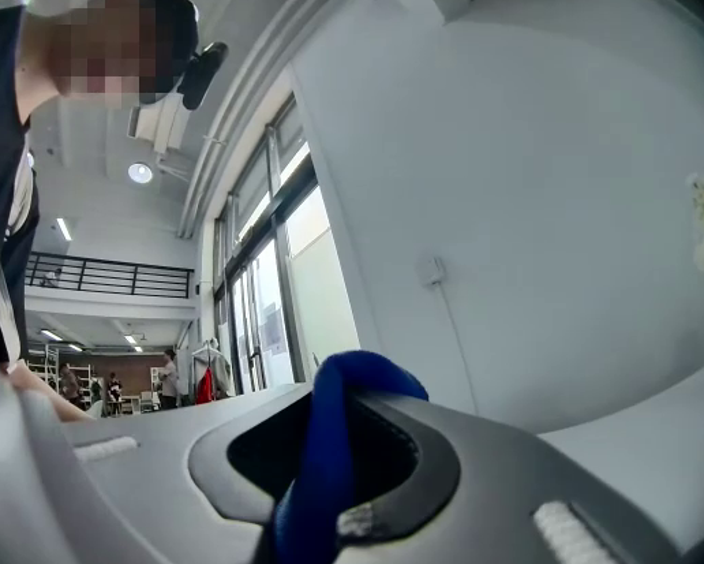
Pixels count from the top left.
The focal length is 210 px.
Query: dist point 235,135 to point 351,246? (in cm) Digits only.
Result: 335.9
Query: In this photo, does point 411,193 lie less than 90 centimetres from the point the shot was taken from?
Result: yes
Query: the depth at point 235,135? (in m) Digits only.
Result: 2.629
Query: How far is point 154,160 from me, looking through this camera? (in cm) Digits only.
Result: 263.8
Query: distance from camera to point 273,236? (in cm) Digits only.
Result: 189.5
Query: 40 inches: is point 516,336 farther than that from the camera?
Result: no
